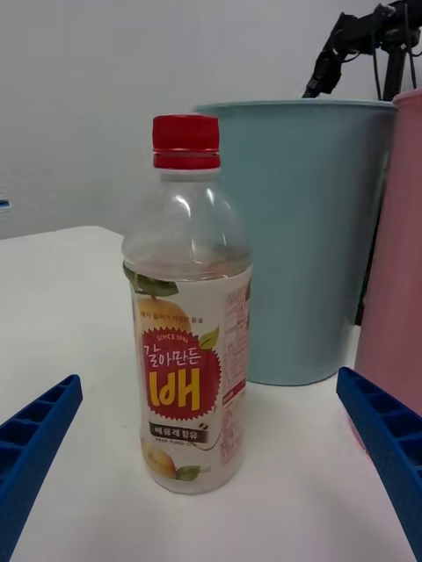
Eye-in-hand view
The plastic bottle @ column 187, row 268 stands 20 centimeters high.
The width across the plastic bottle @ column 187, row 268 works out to 6 centimeters.
